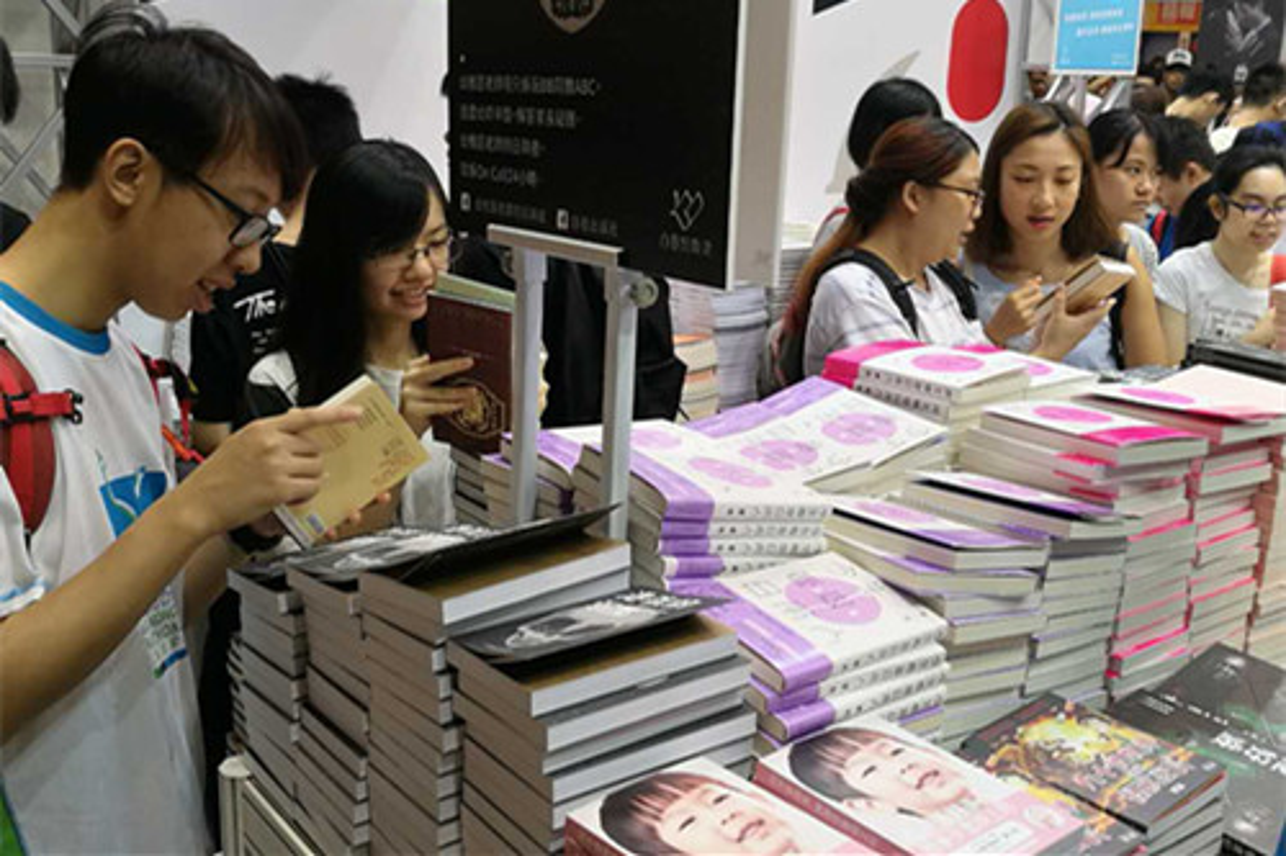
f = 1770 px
How far does the pink and white book seen at [911, 795] sit from the book with portrait cover seen at [698, 818]?
13.6 cm
What's the distance to the book with portrait cover seen at [698, 818] from the camera position?
104.6 cm
What's your best estimate of how long the pink and white book seen at [911, 795] is?
20.1 cm
